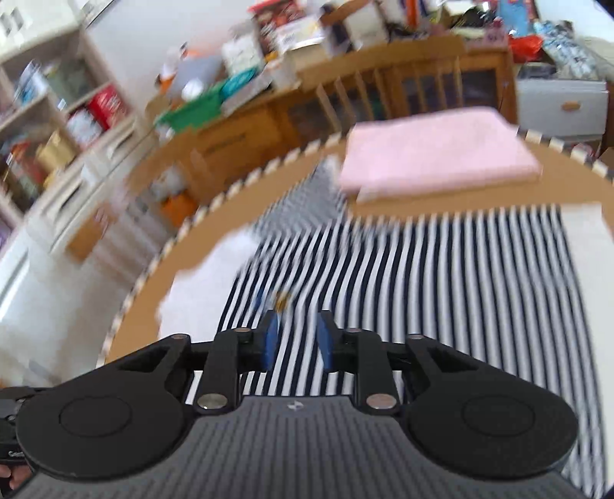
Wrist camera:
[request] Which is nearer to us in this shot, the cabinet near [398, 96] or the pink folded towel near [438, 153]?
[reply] pink folded towel
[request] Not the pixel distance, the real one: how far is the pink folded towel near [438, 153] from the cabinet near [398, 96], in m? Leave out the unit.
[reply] 0.450
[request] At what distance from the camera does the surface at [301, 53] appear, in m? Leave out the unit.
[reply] 0.656
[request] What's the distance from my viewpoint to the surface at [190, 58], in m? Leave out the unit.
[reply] 0.723
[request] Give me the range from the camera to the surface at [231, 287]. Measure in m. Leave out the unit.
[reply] 0.341
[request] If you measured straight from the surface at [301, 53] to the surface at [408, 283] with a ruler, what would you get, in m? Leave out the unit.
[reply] 0.723
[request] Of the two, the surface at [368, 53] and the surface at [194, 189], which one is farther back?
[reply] surface at [194, 189]
